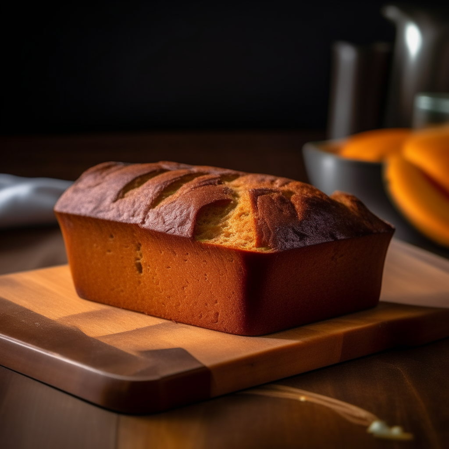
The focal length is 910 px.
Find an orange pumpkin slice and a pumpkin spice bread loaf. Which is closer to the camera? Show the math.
Orange pumpkin slice: pixel (375, 144), depth ≈ 79.2 cm
Pumpkin spice bread loaf: pixel (219, 245), depth ≈ 53.2 cm
Compare the depths: 53.2 < 79.2
Closer to the camera: pumpkin spice bread loaf
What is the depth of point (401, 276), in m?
0.64
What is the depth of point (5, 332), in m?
0.53
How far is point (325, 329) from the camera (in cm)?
54.3
